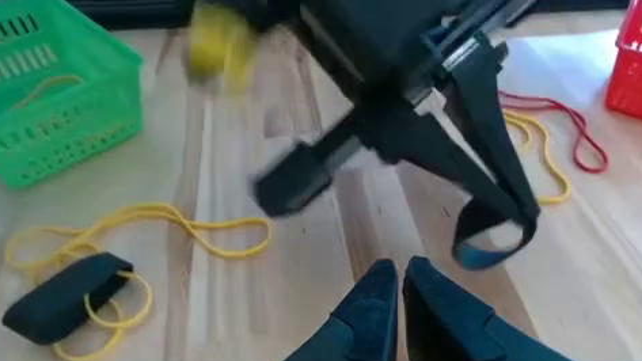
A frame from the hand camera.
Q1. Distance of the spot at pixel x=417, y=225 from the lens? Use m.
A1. 0.266 m

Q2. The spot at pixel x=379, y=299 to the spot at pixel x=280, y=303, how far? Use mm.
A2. 163 mm

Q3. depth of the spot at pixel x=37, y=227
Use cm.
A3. 27.0 cm

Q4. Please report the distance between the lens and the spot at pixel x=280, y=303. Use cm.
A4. 23.1 cm

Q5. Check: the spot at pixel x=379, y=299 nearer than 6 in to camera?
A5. yes

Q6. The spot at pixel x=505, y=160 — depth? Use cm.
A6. 19.4 cm

